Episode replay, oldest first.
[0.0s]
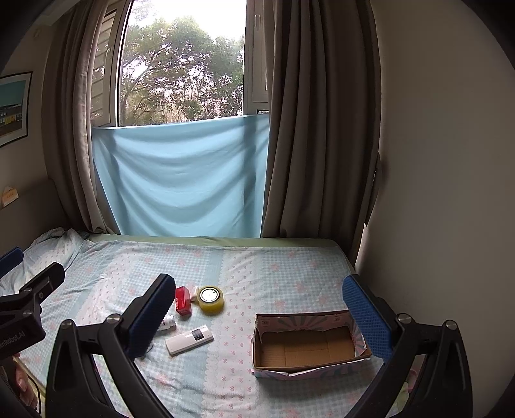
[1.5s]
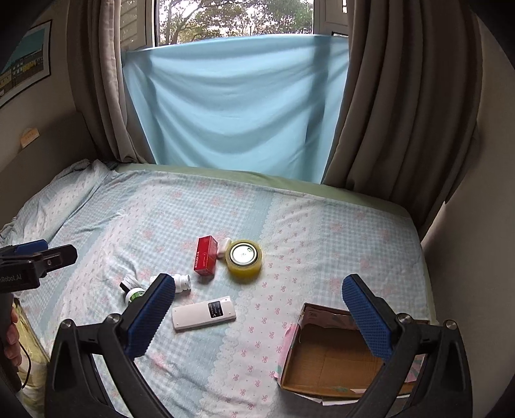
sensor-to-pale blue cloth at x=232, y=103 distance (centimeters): 83.0
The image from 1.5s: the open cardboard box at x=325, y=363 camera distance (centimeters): 32.6
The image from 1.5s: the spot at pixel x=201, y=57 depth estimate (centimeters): 68.3
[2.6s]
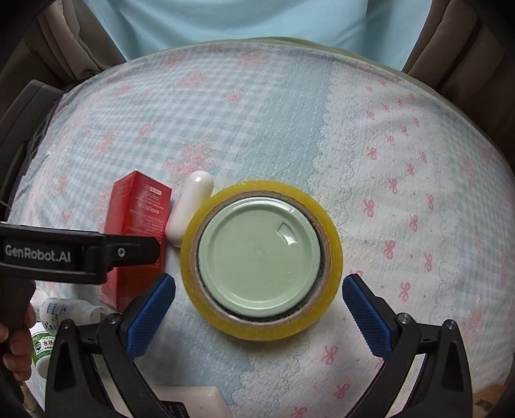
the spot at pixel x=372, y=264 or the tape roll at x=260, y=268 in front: tape roll at x=260, y=268
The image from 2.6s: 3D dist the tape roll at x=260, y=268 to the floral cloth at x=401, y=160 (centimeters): 17.8
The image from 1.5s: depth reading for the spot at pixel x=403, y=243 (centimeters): 53.8
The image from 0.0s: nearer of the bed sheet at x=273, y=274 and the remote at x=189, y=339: remote
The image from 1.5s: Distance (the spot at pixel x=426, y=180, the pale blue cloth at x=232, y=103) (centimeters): 94.5
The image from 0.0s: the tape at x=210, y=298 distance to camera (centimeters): 64.1
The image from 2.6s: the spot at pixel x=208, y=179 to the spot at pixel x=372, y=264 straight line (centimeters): 14.4
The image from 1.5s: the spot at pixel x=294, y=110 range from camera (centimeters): 79.0
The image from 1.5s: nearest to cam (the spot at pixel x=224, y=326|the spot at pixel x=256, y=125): spot at pixel x=224, y=326
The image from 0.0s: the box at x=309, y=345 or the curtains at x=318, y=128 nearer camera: box
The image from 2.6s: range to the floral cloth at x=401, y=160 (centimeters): 15.7
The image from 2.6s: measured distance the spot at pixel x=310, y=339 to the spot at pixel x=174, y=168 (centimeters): 18.7
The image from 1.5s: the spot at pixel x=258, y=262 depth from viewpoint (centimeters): 48.9
